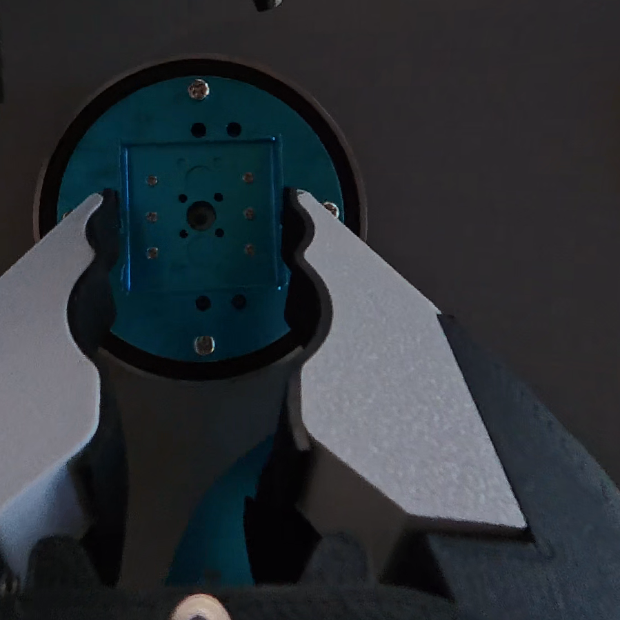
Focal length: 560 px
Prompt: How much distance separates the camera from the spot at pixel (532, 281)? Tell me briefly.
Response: Estimated at 19.2 cm.

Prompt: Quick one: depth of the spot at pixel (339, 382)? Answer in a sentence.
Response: That's 8.4 cm.

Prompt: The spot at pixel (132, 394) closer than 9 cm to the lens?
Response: No.

